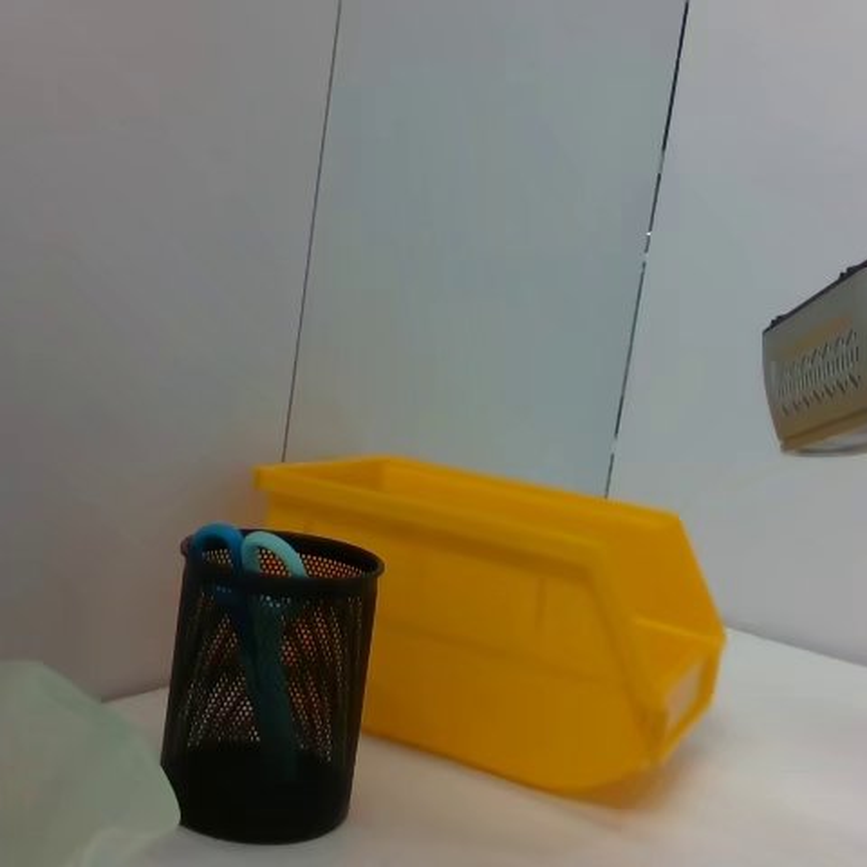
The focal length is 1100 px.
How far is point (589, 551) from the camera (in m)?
0.469
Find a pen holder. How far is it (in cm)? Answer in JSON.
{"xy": [271, 649], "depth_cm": 41.5}
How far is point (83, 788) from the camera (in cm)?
36.1
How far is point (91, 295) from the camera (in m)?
0.498
